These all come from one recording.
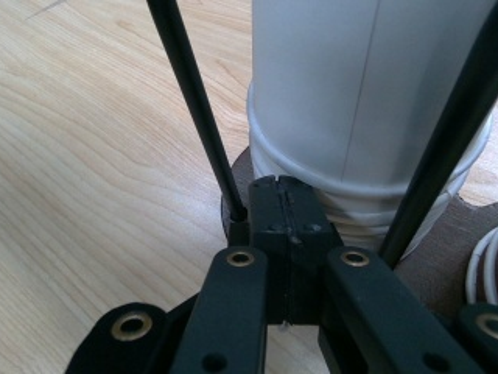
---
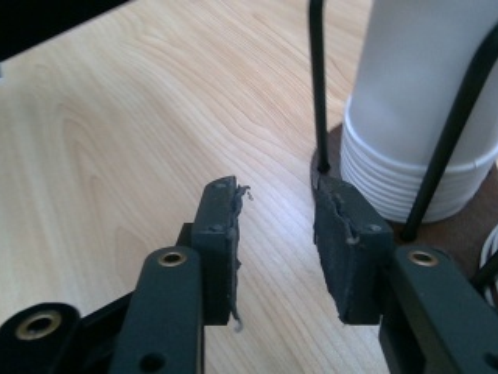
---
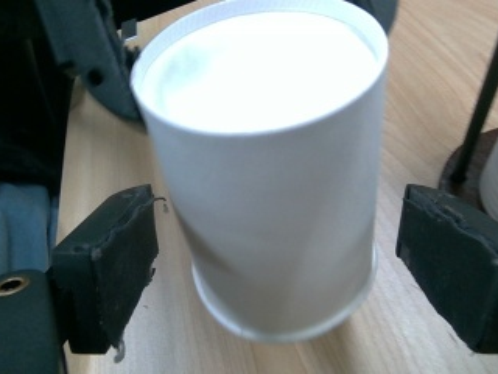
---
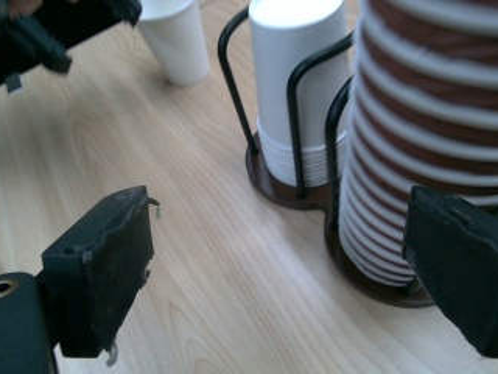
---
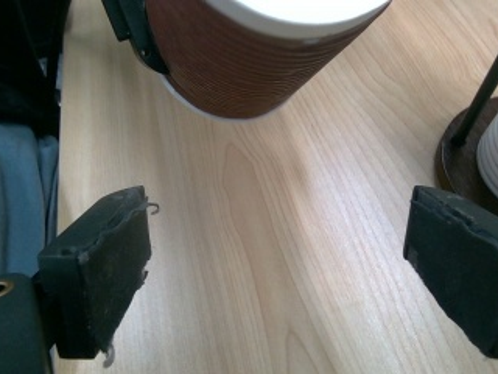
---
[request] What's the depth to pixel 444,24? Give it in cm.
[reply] 26.9
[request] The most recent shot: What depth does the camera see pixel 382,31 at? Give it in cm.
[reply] 27.4
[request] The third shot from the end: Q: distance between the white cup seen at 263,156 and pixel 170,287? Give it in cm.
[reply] 15.6
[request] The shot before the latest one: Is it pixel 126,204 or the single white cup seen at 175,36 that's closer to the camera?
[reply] pixel 126,204
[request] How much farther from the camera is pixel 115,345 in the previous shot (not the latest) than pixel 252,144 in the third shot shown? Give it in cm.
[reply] 17.8
